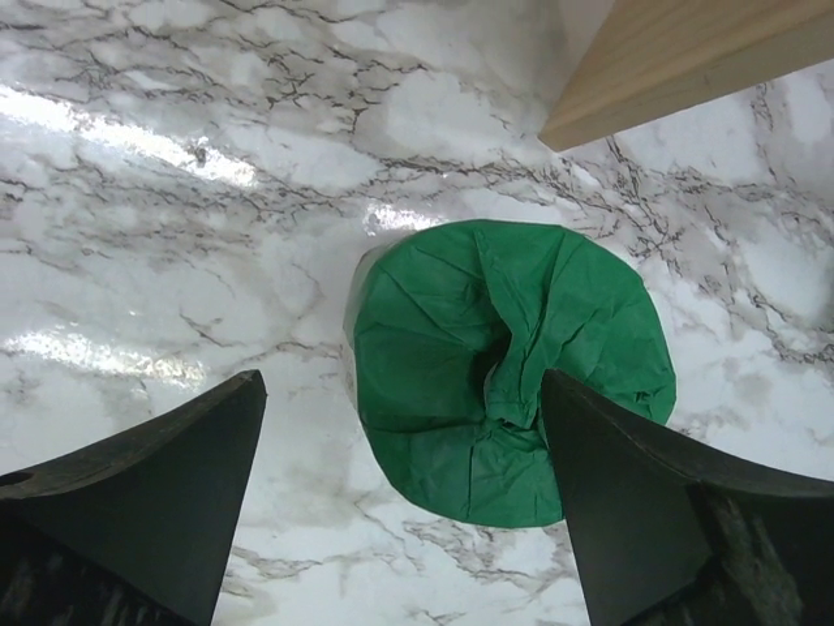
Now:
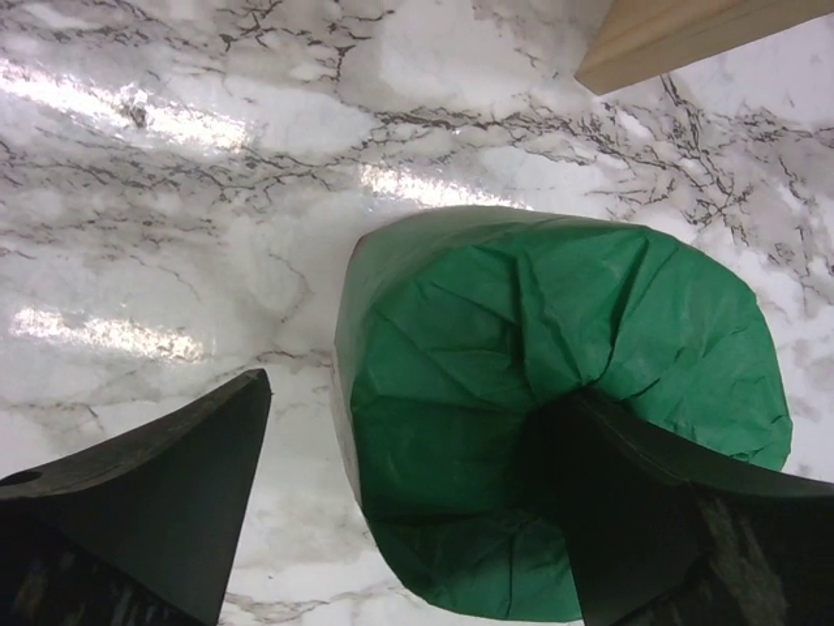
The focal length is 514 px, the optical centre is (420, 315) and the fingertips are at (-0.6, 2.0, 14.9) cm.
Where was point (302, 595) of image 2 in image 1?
[300, 554]
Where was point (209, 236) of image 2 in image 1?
[246, 248]
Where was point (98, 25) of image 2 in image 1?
[177, 87]
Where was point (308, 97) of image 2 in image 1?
[329, 145]
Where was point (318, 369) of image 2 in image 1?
[325, 359]
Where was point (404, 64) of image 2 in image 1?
[405, 123]
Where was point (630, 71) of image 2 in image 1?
[581, 133]
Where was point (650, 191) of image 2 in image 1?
[599, 228]
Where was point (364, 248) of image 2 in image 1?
[367, 261]
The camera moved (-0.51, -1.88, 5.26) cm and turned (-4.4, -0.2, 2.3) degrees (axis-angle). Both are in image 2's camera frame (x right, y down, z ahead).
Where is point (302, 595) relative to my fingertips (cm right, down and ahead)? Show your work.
In image 1: (300, 554)
Lens distortion: small
Corrected for the turn = (300, 554) rotated by (4.4, 0.2, -2.3) degrees = (314, 512)
Parallax in y = 512 − 595 = -83 px
Pixels from centre = 512 − 315 = 197 px
Depth = (focal length × move down − pixels from centre × move ahead) ÷ parallax = (514 × (-1.88) − 197 × 5.26) ÷ (-83) = (-966.32 − 1036.22) ÷ (-83) = -2002.54 ÷ (-83) = 24.1 cm
Right of the camera = (x − centre x) × depth ÷ focal length = (302 − 420) × 24.1 ÷ 514 = -5.5 cm
Down from the camera = (y − centre y) × depth ÷ focal length = (595 − 315) × 24.1 ÷ 514 = 13.1 cm
From the fingertips = (right, down, depth) − fingertips = (-5.5, 13.1, 24.1) − (-0.6, 2.0, 14.9) = (-4.9, 11.1, 9.2) cm
Between the fingers? no
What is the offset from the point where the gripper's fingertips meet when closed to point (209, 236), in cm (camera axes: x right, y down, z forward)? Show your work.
In image 1: (246, 248)
Lens distortion: small
Corrected for the turn = (246, 248) rotated by (4.4, 0.2, -2.3) degrees = (242, 215)
Parallax in x = 242 − 209 = 33 px
Pixels from centre = 242 − 420 = -178 px
Depth = (focal length × move right − pixels from centre × move ahead) ÷ parallax = (514 × (-0.51) − (-178) × 5.26) ÷ 33 = (-262.14 − (-936.28)) ÷ 33 = 674.14 ÷ 33 = 20.4 cm
Right of the camera = (x − centre x) × depth ÷ focal length = (209 − 420) × 20.4 ÷ 514 = -8.4 cm
Down from the camera = (y − centre y) × depth ÷ focal length = (236 − 315) × 20.4 ÷ 514 = -3.1 cm
From the fingertips = (right, down, depth) − fingertips = (-8.4, -3.1, 20.4) − (-0.6, 2.0, 14.9) = (-7.8, -5.1, 5.5) cm
Between the fingers? no
